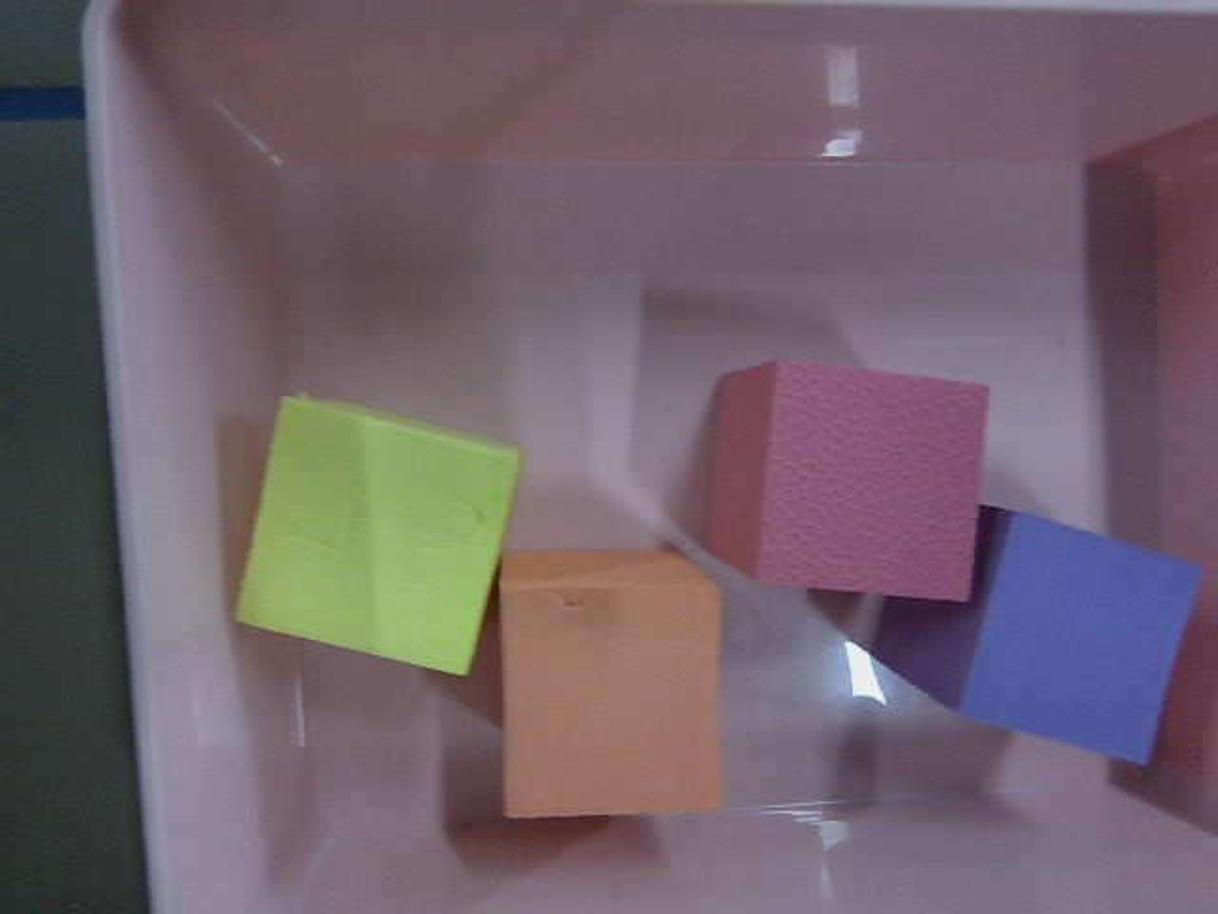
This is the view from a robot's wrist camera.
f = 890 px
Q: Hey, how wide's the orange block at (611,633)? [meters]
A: I'd say 0.058 m.
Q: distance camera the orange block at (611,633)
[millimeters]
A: The depth is 241 mm.
